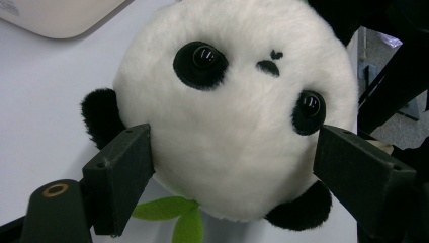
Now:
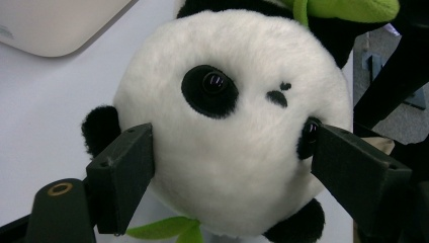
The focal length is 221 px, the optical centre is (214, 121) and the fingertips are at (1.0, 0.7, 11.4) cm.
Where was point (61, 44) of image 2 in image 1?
[67, 25]
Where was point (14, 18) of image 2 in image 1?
out of view
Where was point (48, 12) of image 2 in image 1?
out of view
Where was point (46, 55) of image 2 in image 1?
[50, 36]
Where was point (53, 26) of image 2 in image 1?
[61, 6]
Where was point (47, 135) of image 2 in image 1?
[47, 115]
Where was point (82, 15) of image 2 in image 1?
out of view
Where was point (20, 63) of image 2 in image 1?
[24, 42]
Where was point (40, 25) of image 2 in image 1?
[48, 3]
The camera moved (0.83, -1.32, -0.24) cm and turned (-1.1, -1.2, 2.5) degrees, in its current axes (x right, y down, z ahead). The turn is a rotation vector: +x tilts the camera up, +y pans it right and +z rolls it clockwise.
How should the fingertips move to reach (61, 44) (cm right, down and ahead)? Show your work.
Match in image 1: (67, 25)
Lens distortion: small
Without the rotation = (67, 25) rotated by (1.1, 1.2, -2.5) degrees = (68, 28)
Shift in y = 28 − 44 = -16 px
Pixels from centre = 28 − 121 = -93 px
Depth = (focal length × move down − pixels from centre × move ahead) ÷ shift = (221 × (-1.32) − (-93) × (-0.24)) ÷ (-16) = (-291.72 − 22.32) ÷ (-16) = -314.04 ÷ (-16) = 19.6 cm
Right of the camera ≈ -13.8 cm
Down from the camera ≈ -7.0 cm
From the fingertips = (right, down, depth) − fingertips = (-13.8, -7.0, 19.6) − (1.0, 0.7, 11.4) = (-14.8, -7.7, 8.2) cm
Between the fingers? no
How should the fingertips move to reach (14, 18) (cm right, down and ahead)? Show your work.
Match in image 1: out of view, so can't triangulate
Estimated depth ≈ 16.3 cm
Right of the camera ≈ -14.9 cm
Down from the camera ≈ -7.7 cm
From the fingertips = (right, down, depth) − fingertips = (-14.9, -7.7, 16.3) − (1.0, 0.7, 11.4) = (-15.9, -8.4, 4.9) cm
Between the fingers? no
